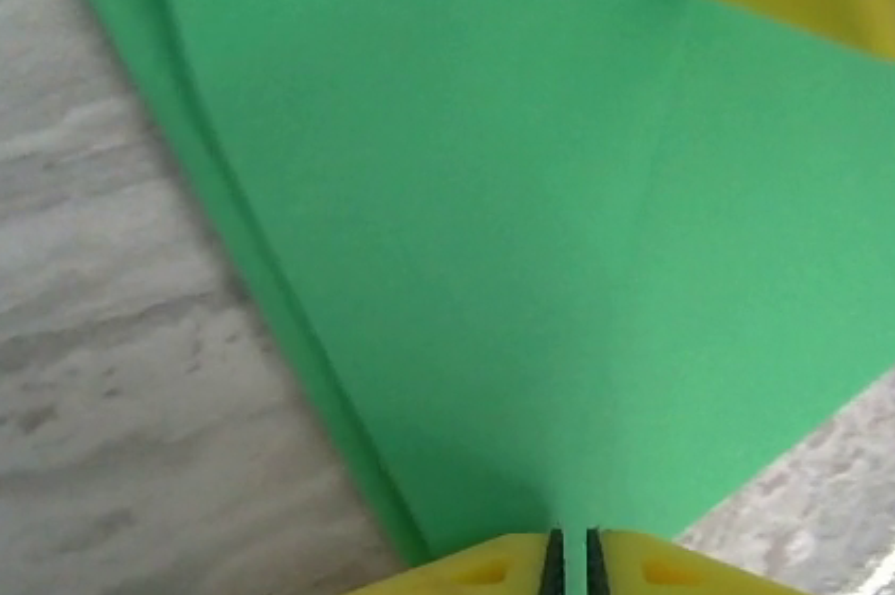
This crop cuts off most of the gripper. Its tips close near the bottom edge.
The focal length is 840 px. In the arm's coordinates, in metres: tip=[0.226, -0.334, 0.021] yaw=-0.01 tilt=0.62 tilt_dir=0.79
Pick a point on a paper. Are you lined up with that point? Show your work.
Paper: pixel (575, 175)
Where the gripper would land, going straight down: (545, 553)
Offset right in the image ≈ 0.004 m
Offset up in the image ≈ 0.045 m
Image right, in the arm's axes = (cos(yaw), sin(yaw)) = (cos(-0.01), sin(-0.01)) = (1.000, -0.010)
Image up, in the arm's axes = (-sin(yaw), cos(yaw)) = (0.010, 1.000)
Move = offset right × image right + offset up × image up = 0.004 × (1.000, -0.010) + 0.045 × (0.010, 1.000) = (0.004, 0.045) m
New position = tip + move = (0.226, -0.334) + (0.004, 0.045) = (0.230, -0.289) m
Length of the move = √(0.004² + 0.045²) = 0.045 m
Lined up (within 0.02 m)? 0.045 ≥ 0.02, so no
